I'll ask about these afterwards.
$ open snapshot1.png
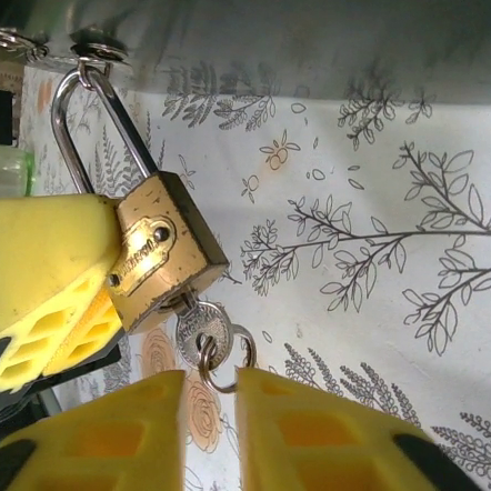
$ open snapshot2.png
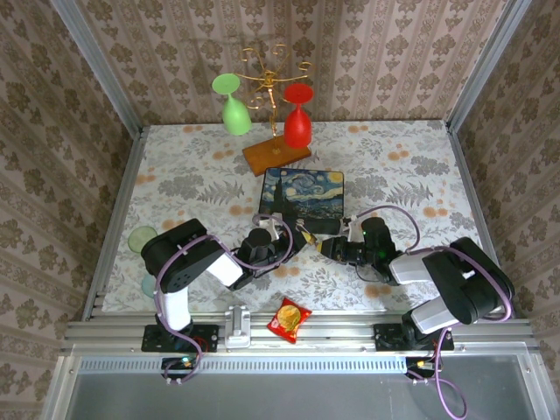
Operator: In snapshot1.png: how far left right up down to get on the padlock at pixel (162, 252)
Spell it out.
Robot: Left one centimetre, up three centimetres.
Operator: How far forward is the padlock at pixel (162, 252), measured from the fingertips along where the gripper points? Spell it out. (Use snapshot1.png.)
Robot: One centimetre.
